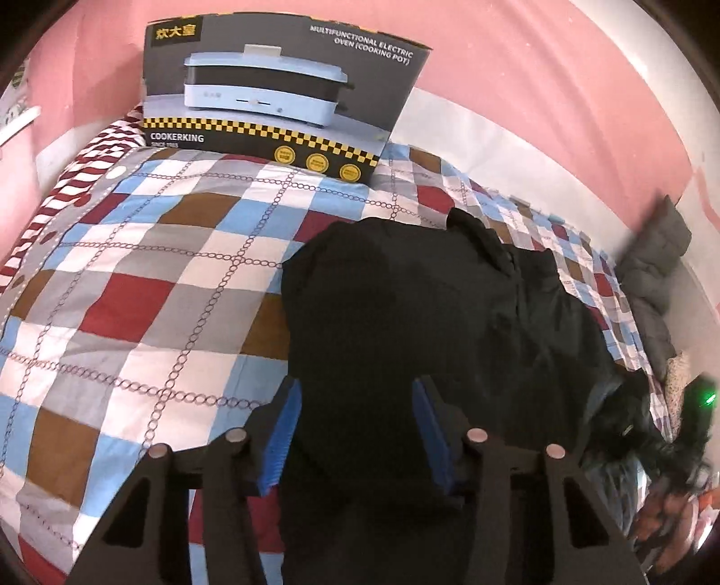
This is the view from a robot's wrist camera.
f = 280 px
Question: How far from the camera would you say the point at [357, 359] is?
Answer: About 0.173 metres

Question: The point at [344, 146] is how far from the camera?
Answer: About 0.352 metres

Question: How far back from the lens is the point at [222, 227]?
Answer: About 0.267 metres

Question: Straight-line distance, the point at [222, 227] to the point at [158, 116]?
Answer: About 0.284 metres

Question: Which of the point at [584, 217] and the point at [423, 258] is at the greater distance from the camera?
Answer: The point at [584, 217]

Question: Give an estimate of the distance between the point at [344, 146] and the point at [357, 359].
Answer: About 0.323 metres

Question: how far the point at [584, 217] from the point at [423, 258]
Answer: About 0.738 metres

